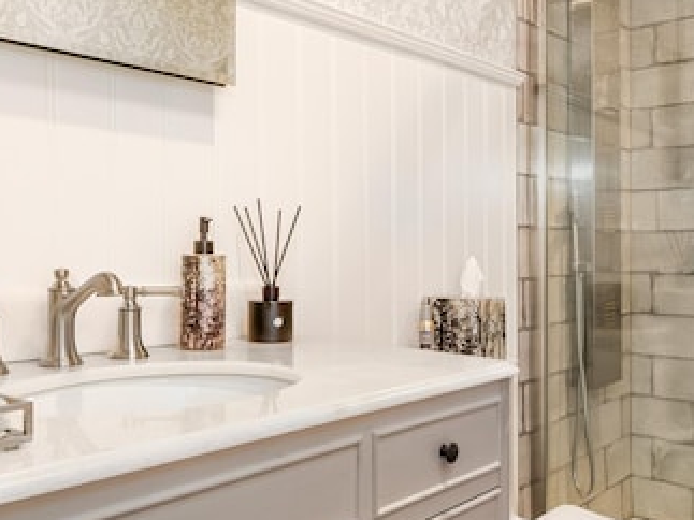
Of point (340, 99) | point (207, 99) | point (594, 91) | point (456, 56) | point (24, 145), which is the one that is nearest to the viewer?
point (24, 145)

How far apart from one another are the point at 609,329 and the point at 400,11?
1.26m

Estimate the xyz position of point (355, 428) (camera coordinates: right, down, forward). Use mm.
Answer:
(11, 221, 980)

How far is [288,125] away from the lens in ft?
5.34

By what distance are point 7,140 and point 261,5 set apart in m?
0.61

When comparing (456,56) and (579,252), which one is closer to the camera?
(456,56)

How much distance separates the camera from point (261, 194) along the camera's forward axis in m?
1.56

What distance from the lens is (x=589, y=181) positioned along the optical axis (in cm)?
245

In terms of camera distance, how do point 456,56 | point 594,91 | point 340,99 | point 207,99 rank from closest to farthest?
point 207,99 < point 340,99 < point 456,56 < point 594,91

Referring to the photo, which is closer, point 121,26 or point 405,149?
point 121,26

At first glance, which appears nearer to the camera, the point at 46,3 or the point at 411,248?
the point at 46,3

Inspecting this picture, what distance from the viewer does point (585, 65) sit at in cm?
244

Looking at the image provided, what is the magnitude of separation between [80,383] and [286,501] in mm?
416

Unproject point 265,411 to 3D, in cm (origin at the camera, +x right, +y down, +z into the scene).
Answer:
(-9, 17, 86)

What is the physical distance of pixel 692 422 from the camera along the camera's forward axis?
7.77 feet

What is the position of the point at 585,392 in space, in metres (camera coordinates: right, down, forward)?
(0.79, 0.44, 2.47)

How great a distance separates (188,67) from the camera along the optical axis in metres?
1.40

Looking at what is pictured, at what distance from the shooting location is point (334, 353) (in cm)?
133

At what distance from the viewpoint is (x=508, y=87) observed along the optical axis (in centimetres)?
229

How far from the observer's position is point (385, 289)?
184cm

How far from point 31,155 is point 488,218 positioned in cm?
134

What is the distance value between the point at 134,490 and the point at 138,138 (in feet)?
2.57

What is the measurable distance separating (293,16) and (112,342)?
31.3 inches
